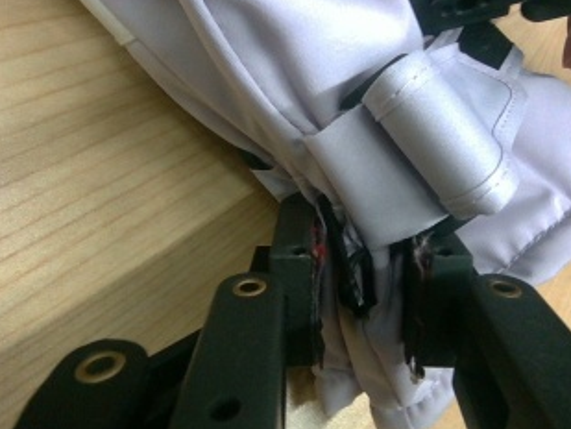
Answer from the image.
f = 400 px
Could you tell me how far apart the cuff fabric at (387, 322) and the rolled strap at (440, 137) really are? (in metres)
0.042 metres.
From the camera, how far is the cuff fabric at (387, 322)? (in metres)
0.088 metres.
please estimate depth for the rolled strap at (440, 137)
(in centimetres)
6.9 centimetres.
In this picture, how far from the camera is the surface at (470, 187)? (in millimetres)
70 millimetres.
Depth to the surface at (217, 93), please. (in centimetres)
8.6 centimetres.
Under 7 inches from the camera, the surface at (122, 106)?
Yep.
